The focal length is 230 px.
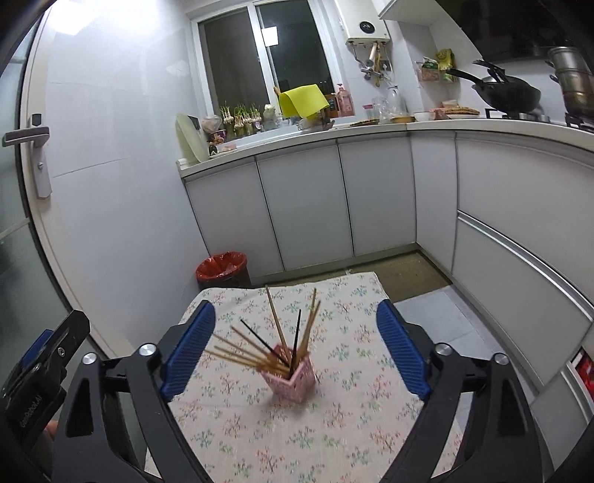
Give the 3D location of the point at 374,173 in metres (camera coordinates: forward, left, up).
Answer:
(1.100, -0.396, 0.360)

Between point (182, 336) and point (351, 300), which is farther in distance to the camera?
point (351, 300)

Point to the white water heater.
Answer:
(367, 27)

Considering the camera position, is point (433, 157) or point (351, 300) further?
point (433, 157)

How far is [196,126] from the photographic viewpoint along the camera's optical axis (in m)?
1.263

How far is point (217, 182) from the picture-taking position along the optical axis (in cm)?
109.2

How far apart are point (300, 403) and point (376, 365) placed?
177mm

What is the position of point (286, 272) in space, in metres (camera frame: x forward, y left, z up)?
(1.319, 0.065, -0.172)

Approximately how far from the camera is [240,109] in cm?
146.8

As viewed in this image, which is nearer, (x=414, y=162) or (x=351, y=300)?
(x=351, y=300)

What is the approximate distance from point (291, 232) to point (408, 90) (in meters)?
1.296

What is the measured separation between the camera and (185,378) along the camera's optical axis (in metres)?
0.073

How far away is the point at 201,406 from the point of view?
1.257 feet

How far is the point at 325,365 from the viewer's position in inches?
17.85

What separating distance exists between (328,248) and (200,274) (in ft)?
2.275

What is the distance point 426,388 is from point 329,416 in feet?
1.285

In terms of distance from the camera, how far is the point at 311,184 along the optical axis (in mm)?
1116

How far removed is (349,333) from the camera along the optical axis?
52.2 cm
